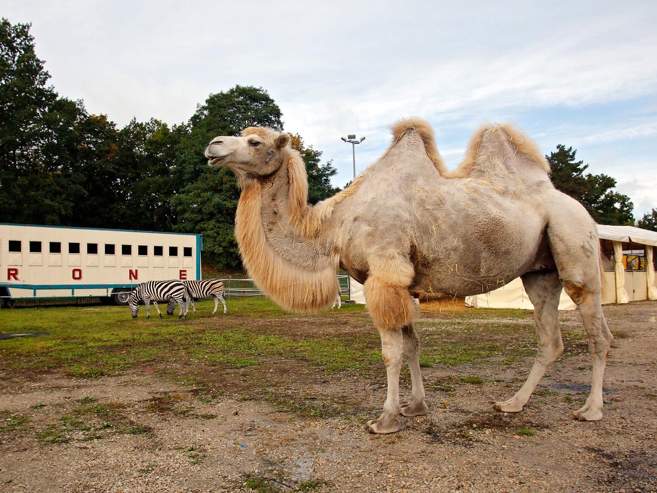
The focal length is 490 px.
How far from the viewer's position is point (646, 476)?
3.50m

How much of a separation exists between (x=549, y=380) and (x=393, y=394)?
3084 mm

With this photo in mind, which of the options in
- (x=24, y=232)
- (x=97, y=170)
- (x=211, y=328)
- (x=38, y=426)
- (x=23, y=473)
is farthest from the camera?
(x=97, y=170)

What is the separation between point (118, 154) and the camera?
153 ft

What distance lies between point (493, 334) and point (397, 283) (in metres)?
7.71

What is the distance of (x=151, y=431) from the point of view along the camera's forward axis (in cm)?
445

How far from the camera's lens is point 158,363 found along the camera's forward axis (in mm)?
8064

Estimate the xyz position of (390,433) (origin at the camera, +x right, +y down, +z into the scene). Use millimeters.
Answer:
(541, 1645, 4352)

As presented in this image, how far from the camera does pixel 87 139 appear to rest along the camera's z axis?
143 feet

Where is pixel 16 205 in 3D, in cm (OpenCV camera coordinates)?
(-2218, -290, 3400)

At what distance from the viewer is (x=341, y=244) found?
471cm

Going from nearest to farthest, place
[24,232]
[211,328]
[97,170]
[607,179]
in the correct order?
[211,328] → [24,232] → [97,170] → [607,179]

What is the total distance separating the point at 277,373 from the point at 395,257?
11.3 feet

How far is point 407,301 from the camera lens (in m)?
4.35

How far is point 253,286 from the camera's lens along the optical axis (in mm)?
34022

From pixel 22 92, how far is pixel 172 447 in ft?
136

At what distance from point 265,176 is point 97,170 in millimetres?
44911

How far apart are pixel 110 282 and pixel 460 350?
2064cm

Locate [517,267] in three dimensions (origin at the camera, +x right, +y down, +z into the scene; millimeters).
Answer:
(1878, 214, 4989)

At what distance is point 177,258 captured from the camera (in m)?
27.5

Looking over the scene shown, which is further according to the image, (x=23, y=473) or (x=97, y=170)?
(x=97, y=170)

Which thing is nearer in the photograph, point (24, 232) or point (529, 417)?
point (529, 417)

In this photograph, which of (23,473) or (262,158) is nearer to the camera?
(23,473)
